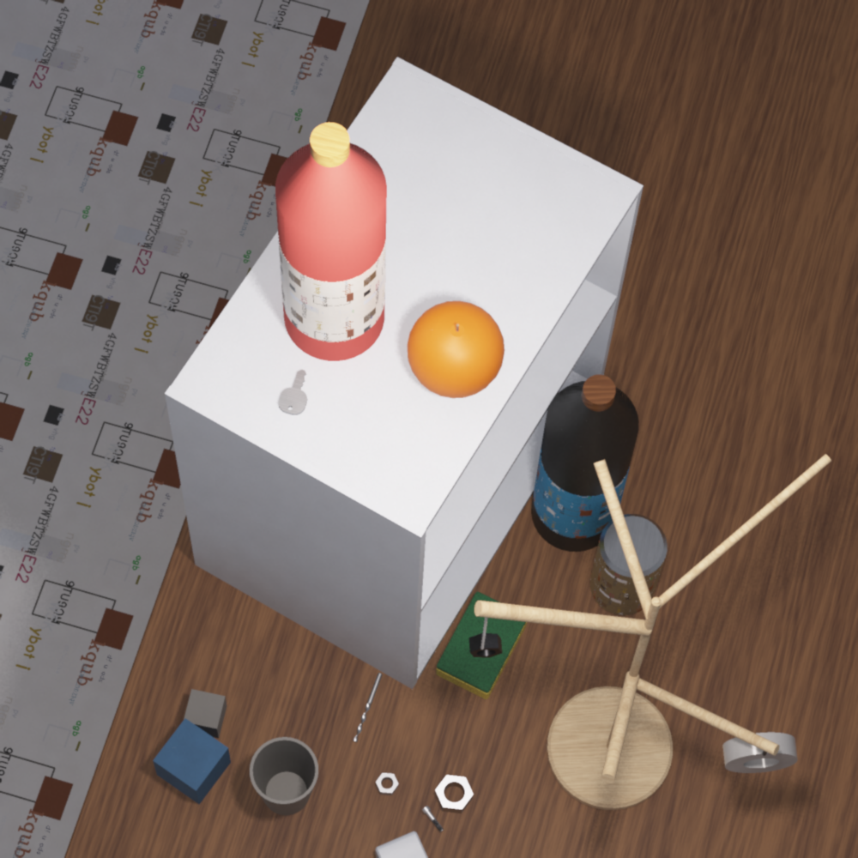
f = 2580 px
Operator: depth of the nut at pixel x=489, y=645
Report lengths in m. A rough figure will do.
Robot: 2.2m
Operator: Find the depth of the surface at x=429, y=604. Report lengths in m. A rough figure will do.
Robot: 2.6m
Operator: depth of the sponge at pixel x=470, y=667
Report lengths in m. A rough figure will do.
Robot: 2.5m
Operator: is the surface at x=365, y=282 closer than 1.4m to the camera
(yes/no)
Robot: No
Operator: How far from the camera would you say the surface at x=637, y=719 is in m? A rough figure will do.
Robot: 2.5m
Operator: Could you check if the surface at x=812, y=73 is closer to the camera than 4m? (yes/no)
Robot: Yes
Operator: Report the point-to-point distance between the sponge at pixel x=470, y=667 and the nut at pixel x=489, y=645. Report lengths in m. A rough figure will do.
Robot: 0.3m
